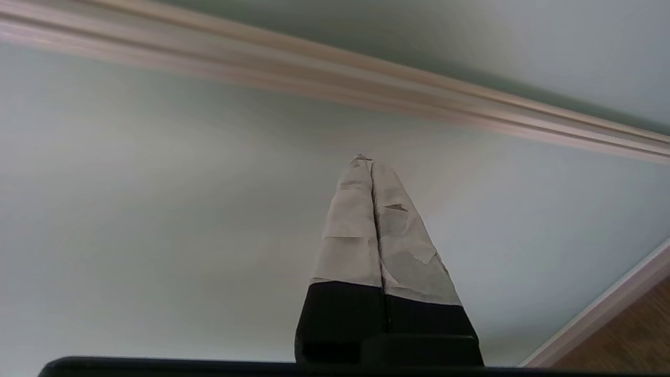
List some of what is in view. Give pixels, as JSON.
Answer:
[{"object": "silver frame rail", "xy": [367, 78]}]

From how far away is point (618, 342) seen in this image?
0.530 m

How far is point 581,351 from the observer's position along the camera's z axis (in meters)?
0.564
